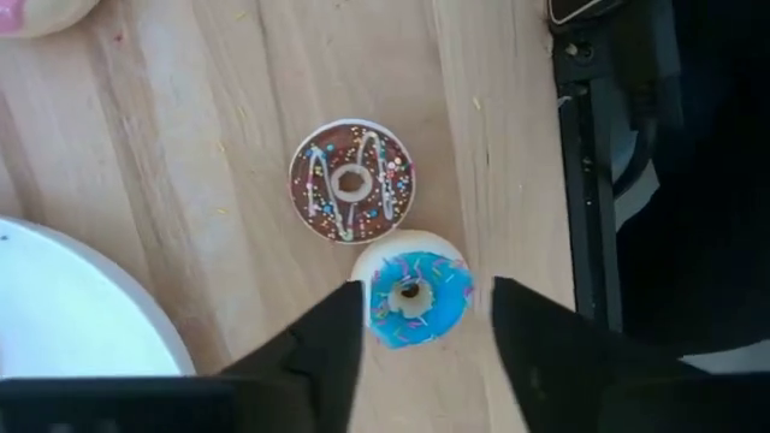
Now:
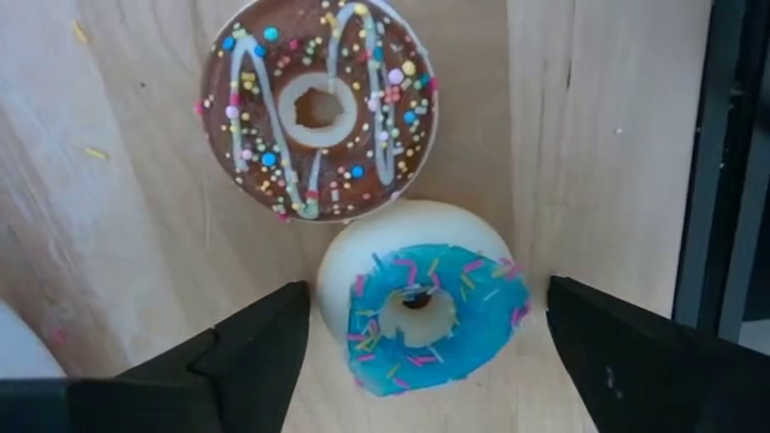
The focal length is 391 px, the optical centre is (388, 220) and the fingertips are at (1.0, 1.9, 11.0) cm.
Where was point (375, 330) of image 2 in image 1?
[386, 306]
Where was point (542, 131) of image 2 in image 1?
[476, 189]
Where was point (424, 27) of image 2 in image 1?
[406, 137]
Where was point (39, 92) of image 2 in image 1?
[193, 177]
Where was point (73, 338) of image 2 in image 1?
[194, 330]
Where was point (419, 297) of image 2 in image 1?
[412, 289]
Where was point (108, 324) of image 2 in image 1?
[216, 320]
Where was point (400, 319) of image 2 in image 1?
[400, 302]
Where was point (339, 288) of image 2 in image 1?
[365, 279]
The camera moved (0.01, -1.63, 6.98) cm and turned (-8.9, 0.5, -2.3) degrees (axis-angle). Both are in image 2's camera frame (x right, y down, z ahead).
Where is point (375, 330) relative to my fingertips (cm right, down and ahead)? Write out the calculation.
Same point in image 1: (386, 306)
Lens distortion: small
With the camera's turn undone = (386, 306) rotated by (8.9, -0.5, 2.3) degrees = (380, 244)
Parallax in y = 244 - 330 = -86 px
Pixels from centre = 244 - 220 = 24 px
Depth = (focal length * move down - pixels from centre * move ahead) / parallax = (391 * (-1.63) - 24 * 6.98) / (-86) = (-637.33 - 167.52) / (-86) = -804.85 / (-86) = 9.4 cm
Right of the camera = (x - centre x) * depth / focal length = (375 - 388) * 9.4 / 391 = -0.3 cm
Down from the camera = (y - centre y) * depth / focal length = (330 - 220) * 9.4 / 391 = 2.6 cm
Offset = (right, down, depth) - fingertips = (-0.3, 2.6, 9.4) - (1.0, 1.9, 11.0) = (-1.3, 0.7, -1.6) cm
Between the fingers? yes
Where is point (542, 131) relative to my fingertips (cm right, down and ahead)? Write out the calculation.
Same point in image 1: (476, 189)
Lens distortion: small
With the camera's turn undone = (476, 189) rotated by (8.9, -0.5, 2.3) degrees = (477, 130)
Parallax in x = 477 - 542 = -65 px
Pixels from centre = 477 - 388 = 89 px
Depth = (focal length * move right - pixels from centre * move ahead) / parallax = (391 * 0.01 - 89 * 6.98) / (-65) = (3.91 - 621.22) / (-65) = -617.31 / (-65) = 9.5 cm
Right of the camera = (x - centre x) * depth / focal length = (542 - 388) * 9.5 / 391 = 3.7 cm
Down from the camera = (y - centre y) * depth / focal length = (131 - 220) * 9.5 / 391 = -2.2 cm
Offset = (right, down, depth) - fingertips = (3.7, -2.2, 9.5) - (1.0, 1.9, 11.0) = (2.7, -4.1, -1.5) cm
Between the fingers? no
